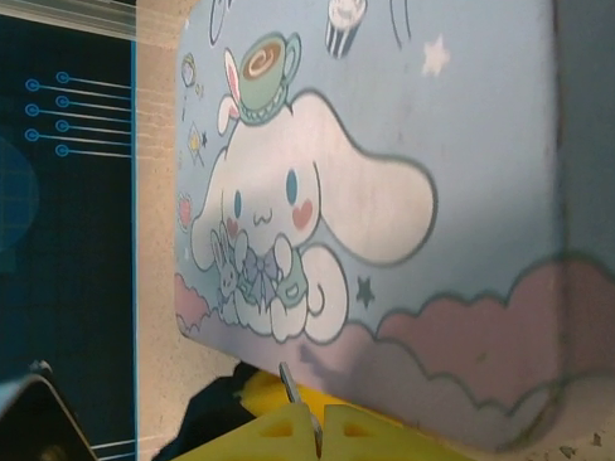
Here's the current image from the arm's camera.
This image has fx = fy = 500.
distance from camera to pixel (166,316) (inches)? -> 20.6
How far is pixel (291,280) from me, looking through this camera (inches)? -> 4.4
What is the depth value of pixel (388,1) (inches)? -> 3.3
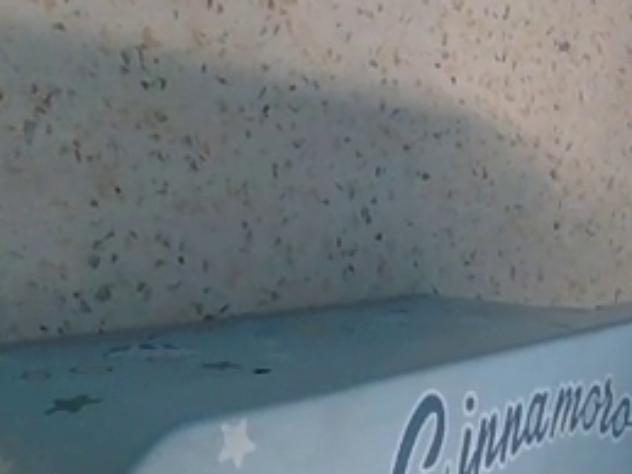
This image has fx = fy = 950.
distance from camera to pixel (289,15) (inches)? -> 8.9
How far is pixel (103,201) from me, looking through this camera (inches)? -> 7.4
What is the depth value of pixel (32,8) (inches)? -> 6.9
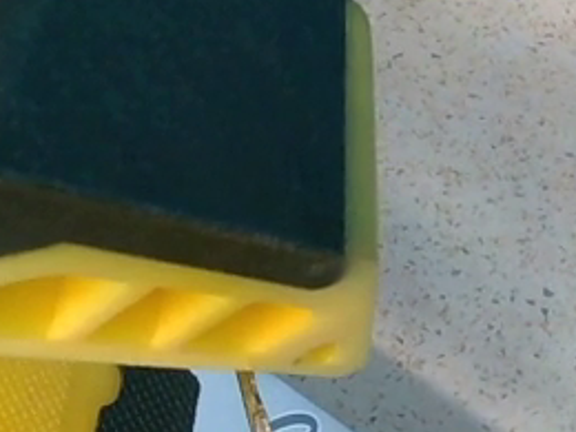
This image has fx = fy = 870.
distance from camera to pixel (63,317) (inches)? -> 2.7
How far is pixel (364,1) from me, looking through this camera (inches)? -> 17.5
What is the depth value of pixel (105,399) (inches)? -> 4.6
